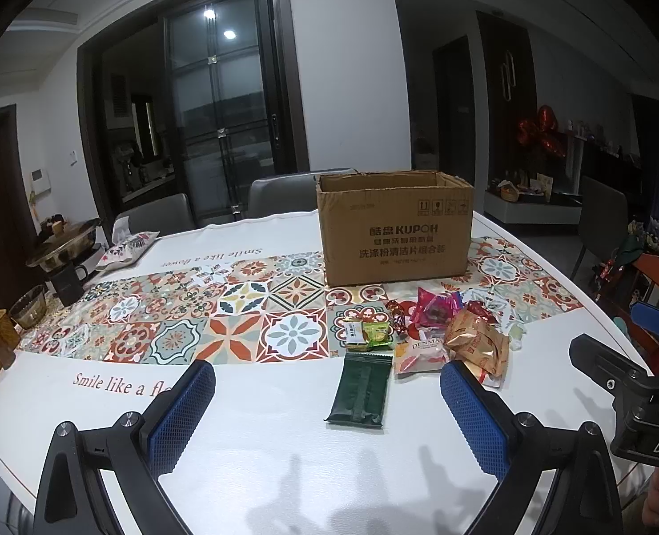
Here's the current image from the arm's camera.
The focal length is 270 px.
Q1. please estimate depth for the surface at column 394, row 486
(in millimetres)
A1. Somewhere near 162 mm.

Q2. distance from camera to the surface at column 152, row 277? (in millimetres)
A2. The camera is 536 mm from the surface at column 152, row 277.

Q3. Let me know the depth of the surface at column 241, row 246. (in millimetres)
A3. Around 617 mm.

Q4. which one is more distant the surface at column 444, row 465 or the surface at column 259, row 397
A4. the surface at column 259, row 397

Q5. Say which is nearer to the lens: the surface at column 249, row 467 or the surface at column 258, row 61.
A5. It looks like the surface at column 249, row 467 is nearer.

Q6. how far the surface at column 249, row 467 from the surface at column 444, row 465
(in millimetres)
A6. Estimated: 169 mm.

